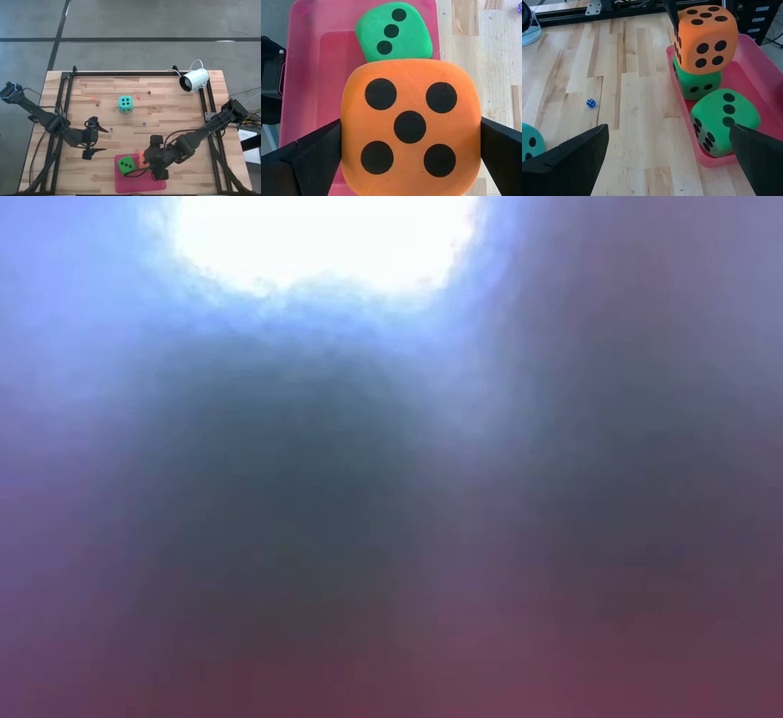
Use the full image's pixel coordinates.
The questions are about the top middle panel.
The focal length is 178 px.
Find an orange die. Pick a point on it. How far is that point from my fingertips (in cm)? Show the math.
Where the fingertips would meet: at (413, 127), depth: about 10.9 cm
Orange die: at (409, 142), depth: about 9.6 cm
Forward = object depth - fingertip depth = 9.6 - 10.9 = -1.3 cm
Right of the fingertips: about -0.4 cm
Down from the fingertips: about 0.6 cm
Distance = sqrt(forward^2 + right^2 + down^2) = sqrt((-1.3)^2 + (-0.4)^2 + 0.6^2) = 1.5 cm
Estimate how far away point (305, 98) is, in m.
0.249
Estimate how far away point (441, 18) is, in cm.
29.0
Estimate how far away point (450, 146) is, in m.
0.096
